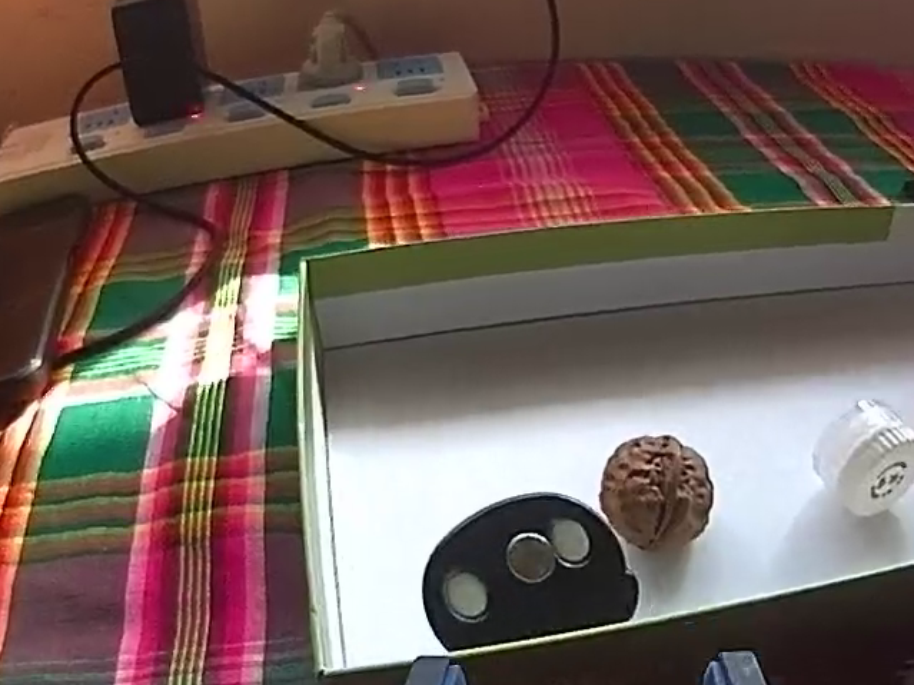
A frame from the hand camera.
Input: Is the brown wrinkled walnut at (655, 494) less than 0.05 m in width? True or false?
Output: True
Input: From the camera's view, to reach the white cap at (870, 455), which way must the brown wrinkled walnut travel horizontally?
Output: Right
